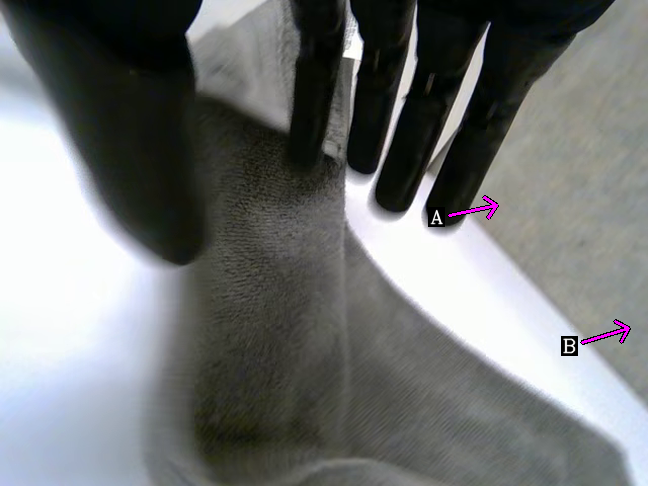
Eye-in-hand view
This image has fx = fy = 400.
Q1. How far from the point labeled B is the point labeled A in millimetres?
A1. 296 mm

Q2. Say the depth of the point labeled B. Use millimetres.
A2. 550 mm

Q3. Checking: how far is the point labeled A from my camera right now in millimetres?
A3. 758 mm

